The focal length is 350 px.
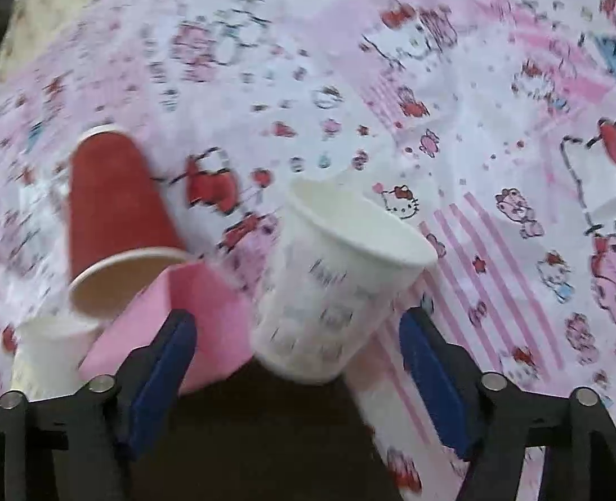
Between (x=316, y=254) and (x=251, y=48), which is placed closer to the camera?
(x=316, y=254)

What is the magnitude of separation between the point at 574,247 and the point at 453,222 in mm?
67

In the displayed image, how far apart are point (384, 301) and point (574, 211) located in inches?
4.48

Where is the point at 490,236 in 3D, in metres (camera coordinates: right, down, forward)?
(0.087, -0.005, 0.149)

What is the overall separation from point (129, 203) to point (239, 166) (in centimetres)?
7.4

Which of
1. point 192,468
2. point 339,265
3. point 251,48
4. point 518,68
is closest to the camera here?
point 339,265

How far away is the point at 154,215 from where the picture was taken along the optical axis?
0.200 m

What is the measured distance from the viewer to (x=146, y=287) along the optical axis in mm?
177

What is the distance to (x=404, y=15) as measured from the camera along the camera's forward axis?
186 mm

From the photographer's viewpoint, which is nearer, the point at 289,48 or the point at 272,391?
the point at 272,391

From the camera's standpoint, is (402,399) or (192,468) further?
(192,468)

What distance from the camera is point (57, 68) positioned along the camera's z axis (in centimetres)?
37.4

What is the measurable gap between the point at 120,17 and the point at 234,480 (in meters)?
0.487

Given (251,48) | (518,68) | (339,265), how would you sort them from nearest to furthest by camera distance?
(339,265)
(518,68)
(251,48)

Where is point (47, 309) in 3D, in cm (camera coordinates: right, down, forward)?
(-27.2, 6.8, 28.5)

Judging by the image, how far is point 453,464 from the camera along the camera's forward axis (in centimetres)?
14.4

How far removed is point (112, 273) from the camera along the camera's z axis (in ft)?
0.543

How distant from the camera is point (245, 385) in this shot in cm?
19.9

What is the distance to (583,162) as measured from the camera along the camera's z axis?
0.454ft

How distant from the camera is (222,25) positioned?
9.44 inches

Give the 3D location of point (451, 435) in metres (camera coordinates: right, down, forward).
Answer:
(0.034, 0.045, 0.070)

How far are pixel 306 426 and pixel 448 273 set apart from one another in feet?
0.377

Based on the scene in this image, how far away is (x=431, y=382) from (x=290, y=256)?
0.065 meters
